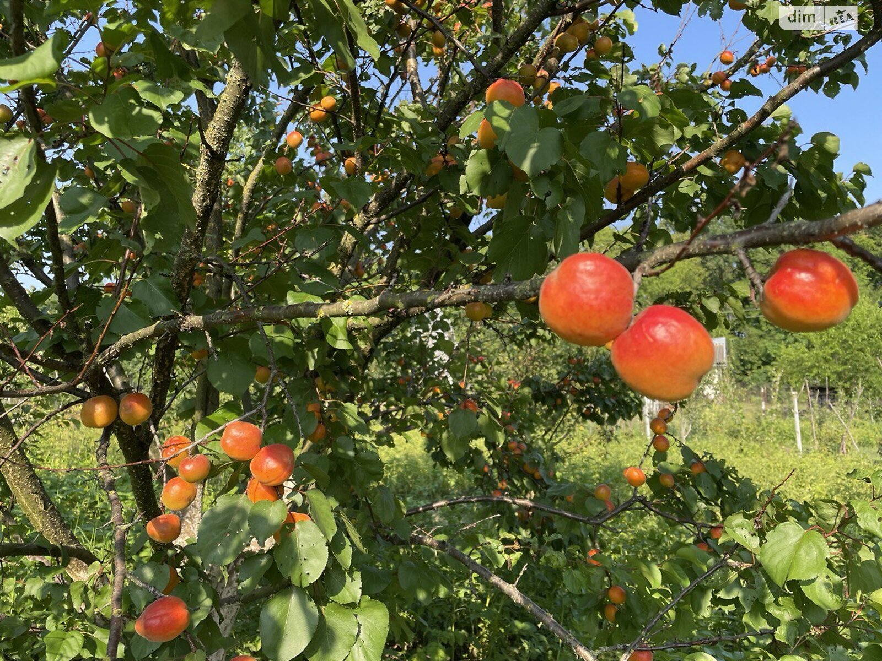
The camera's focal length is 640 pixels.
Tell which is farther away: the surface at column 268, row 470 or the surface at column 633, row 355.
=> The surface at column 268, row 470
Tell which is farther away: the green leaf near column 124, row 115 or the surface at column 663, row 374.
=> The green leaf near column 124, row 115
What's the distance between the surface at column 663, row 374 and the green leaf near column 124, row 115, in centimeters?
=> 50.4 cm
